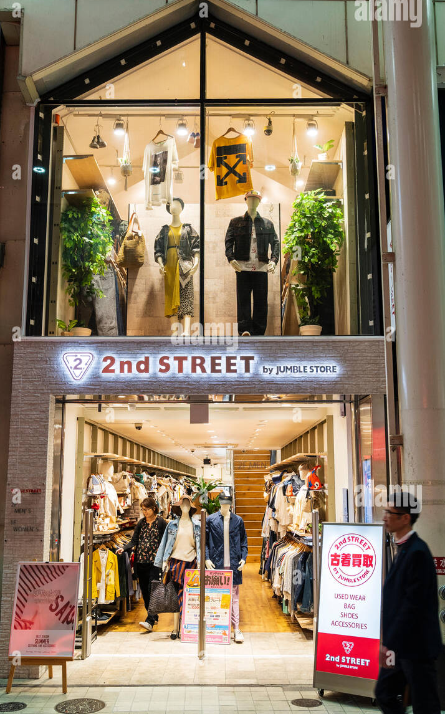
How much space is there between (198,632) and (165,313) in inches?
137

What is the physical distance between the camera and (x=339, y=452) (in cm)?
863

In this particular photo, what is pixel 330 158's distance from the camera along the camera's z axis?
26.9 feet

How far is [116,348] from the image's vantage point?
7.23 metres

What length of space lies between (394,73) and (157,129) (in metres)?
2.87

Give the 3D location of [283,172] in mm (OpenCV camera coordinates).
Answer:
(704, -2121, 8159)

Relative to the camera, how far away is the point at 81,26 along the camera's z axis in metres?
7.68

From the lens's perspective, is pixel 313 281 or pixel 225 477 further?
pixel 225 477

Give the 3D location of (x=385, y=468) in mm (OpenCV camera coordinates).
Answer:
(1598, 1092, 6967)

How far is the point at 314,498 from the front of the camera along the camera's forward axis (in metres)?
9.10

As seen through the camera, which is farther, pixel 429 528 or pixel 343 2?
pixel 343 2

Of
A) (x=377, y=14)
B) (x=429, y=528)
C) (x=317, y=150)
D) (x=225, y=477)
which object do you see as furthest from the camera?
(x=225, y=477)

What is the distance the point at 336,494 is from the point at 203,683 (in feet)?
9.79

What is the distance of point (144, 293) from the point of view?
7882mm

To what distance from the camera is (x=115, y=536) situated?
9552 millimetres

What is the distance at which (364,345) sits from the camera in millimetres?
7287

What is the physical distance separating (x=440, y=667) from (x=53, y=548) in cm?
394

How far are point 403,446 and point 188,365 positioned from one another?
7.53 feet

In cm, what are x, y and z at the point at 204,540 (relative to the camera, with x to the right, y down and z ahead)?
(-20, 195, 749)

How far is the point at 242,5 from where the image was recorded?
7.77 metres

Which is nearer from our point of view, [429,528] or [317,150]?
[429,528]

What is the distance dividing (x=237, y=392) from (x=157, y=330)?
1182mm

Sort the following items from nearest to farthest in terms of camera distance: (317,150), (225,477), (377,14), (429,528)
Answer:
1. (429,528)
2. (377,14)
3. (317,150)
4. (225,477)
